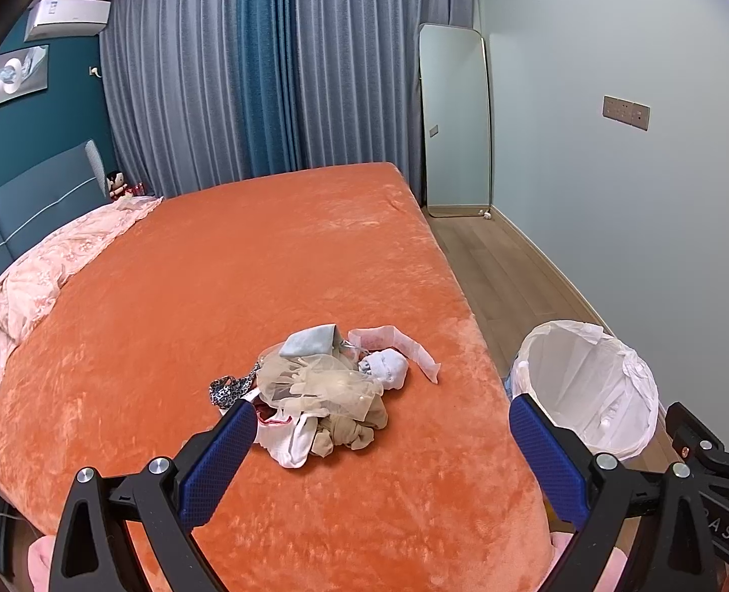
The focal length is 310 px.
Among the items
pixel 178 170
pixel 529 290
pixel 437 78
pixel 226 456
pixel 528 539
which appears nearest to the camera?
pixel 226 456

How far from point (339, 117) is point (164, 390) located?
6.202ft

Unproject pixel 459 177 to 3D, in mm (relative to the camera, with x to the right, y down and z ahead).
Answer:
(673, -856, 2034)

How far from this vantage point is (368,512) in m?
0.269

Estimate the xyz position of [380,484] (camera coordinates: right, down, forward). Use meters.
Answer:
(0.016, 0.206, 0.294)

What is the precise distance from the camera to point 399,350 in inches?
17.92

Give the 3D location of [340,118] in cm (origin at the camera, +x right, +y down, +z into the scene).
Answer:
(-17.1, -115.5, 177.9)

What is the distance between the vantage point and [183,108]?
5.265 feet

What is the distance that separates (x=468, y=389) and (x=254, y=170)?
2023 mm

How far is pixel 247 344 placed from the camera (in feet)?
1.663

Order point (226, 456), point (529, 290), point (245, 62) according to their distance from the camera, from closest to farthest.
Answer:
point (226, 456)
point (529, 290)
point (245, 62)

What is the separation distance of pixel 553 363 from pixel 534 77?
1584 millimetres

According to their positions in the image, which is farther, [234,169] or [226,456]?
[234,169]

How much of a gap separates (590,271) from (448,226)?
3.409 ft

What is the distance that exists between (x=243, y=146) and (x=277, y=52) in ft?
2.273

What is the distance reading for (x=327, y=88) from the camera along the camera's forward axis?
5.380ft

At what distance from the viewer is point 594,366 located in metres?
0.424

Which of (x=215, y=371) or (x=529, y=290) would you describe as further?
(x=529, y=290)

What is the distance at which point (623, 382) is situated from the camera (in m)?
0.361

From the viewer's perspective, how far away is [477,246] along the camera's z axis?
172.9 cm

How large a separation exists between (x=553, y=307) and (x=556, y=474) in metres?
1.407

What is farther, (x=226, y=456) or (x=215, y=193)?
(x=215, y=193)

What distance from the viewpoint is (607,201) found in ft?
2.975
